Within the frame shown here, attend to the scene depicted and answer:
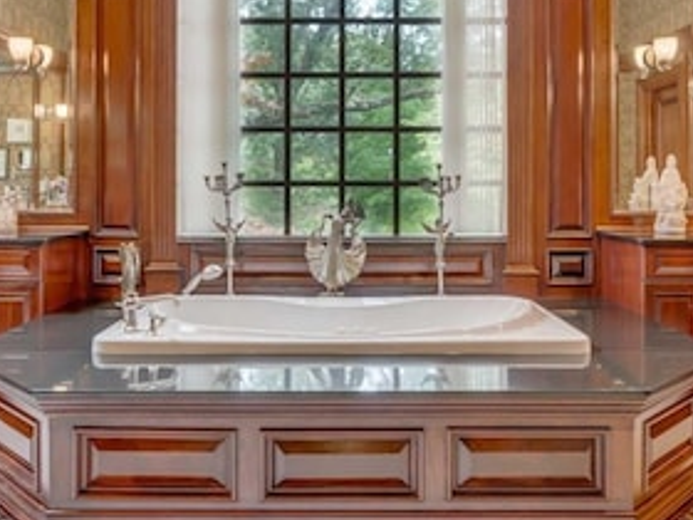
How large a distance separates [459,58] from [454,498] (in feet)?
8.38

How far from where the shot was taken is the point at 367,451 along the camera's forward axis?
238cm

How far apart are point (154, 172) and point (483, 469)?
2.49m

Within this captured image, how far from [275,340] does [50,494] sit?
0.87 meters

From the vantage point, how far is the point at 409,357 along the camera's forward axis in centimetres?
274

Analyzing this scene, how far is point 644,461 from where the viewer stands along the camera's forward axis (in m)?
2.45

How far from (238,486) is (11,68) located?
290 centimetres

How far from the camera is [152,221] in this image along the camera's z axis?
4049 millimetres

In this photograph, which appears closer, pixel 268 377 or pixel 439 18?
pixel 268 377

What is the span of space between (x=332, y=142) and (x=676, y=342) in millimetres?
2125

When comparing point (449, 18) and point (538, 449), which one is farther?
point (449, 18)

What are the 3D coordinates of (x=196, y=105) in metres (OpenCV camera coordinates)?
(-0.86, -0.90, 4.10)

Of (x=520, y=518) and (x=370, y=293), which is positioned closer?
(x=520, y=518)

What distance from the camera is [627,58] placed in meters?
3.98

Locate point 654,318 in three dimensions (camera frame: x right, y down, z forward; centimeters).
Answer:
(153, 27, 369)

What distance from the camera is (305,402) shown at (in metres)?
2.33

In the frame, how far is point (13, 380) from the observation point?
248 cm

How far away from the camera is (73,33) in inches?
157

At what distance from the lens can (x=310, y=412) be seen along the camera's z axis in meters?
2.34

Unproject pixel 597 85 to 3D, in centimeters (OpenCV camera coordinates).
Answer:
(140, -98, 397)

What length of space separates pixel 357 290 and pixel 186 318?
93 cm
